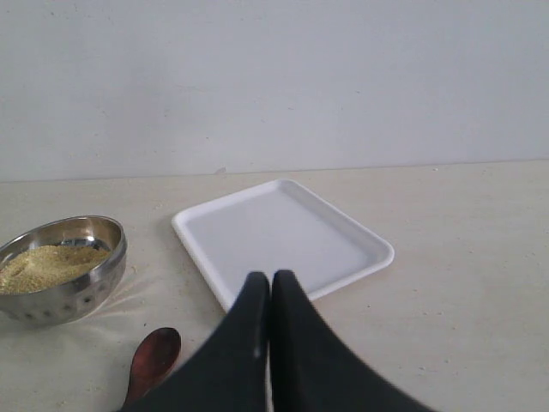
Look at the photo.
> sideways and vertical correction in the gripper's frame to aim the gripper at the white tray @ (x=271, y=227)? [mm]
4 mm right; 169 mm down
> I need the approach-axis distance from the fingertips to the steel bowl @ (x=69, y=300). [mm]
239 mm
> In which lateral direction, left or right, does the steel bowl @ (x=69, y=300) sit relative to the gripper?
left
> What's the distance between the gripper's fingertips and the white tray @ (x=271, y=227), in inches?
17.0 in
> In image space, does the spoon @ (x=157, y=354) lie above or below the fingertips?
below
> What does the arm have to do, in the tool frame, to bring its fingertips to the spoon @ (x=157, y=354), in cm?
9.9 cm left; 19.7 cm down; 20.1 cm forward
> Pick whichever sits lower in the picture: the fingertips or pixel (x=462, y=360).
pixel (x=462, y=360)
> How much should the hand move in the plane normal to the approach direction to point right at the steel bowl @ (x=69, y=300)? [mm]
187 mm left; 167 mm down
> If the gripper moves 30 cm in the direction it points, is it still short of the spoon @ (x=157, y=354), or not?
no
